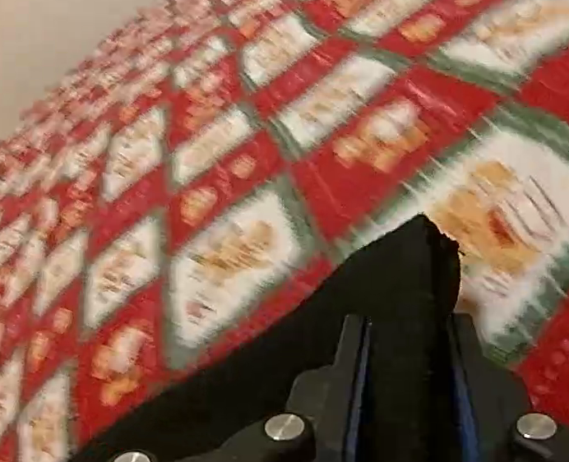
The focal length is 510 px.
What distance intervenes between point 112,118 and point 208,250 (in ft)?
1.578

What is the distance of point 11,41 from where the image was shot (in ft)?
6.878

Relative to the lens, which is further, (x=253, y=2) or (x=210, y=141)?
(x=253, y=2)

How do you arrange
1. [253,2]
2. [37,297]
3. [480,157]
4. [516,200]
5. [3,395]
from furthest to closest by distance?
[253,2]
[37,297]
[3,395]
[480,157]
[516,200]

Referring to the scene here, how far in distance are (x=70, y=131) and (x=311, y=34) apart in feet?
1.826

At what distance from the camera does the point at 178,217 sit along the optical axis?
14.06 inches

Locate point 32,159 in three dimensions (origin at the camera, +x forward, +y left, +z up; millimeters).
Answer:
(903, 504, 127)

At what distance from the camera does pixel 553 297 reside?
0.384ft

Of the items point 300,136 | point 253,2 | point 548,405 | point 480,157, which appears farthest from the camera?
point 253,2

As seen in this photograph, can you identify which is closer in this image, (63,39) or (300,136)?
(300,136)

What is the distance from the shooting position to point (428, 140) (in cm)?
21.0

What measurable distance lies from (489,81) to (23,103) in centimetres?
257.9

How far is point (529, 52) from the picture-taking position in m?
0.201

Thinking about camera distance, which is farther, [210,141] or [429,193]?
[210,141]

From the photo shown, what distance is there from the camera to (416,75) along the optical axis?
10.59 inches

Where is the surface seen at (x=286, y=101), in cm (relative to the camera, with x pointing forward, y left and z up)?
(38.9, 0.0, 10.1)

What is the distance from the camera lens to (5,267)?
2.030 feet

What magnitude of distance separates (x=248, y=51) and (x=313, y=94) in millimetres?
237

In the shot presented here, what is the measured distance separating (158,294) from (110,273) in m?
0.099

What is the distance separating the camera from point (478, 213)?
0.520 feet

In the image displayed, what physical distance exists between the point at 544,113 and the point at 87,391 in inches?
11.29

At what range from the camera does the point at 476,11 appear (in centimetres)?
28.1

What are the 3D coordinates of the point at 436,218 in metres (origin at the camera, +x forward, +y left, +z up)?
(0.172, -0.053, 0.004)
